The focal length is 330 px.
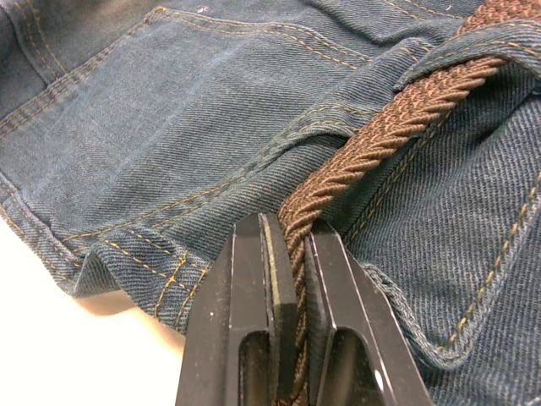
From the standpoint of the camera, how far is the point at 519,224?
8.3 cm

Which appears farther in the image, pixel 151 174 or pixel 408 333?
pixel 151 174

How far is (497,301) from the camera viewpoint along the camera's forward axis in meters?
0.082

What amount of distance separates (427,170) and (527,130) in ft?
0.085

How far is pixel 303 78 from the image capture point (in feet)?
0.444

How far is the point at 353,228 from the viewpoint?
10.2cm

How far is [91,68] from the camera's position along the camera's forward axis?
0.187 m

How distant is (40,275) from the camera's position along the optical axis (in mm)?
135

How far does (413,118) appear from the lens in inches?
3.83

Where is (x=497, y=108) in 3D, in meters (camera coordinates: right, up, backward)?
(0.069, 0.028, -0.100)

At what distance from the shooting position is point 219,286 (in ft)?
0.215

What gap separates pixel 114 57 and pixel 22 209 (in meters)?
0.098

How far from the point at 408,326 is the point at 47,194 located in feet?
0.474

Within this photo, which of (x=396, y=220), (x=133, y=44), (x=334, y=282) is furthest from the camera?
(x=133, y=44)

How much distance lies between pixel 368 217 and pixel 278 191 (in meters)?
0.028

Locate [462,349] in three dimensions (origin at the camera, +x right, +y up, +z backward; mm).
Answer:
(46, -35, -78)

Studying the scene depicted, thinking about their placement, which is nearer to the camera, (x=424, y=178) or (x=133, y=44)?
(x=424, y=178)

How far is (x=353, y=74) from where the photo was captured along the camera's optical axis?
12.4cm

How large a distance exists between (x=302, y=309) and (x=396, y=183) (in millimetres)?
50

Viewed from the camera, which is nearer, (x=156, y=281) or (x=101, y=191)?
(x=156, y=281)

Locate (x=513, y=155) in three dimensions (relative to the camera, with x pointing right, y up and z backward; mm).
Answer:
(65, 12, -87)

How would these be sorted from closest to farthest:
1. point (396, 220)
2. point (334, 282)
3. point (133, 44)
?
point (334, 282) < point (396, 220) < point (133, 44)

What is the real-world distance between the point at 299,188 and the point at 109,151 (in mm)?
94
